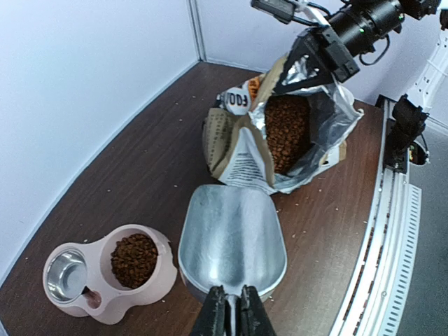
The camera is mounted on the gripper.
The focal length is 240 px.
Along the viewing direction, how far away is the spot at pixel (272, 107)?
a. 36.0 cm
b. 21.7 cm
a.
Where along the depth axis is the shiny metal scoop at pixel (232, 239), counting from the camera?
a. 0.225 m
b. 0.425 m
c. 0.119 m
c.
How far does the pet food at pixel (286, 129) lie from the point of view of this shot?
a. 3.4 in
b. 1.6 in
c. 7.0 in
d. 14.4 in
d.
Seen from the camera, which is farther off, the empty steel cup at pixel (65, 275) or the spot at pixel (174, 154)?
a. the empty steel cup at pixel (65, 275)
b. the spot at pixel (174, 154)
b.
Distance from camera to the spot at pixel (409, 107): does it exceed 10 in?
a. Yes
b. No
a.
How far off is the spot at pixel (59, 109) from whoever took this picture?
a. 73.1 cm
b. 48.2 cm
b.
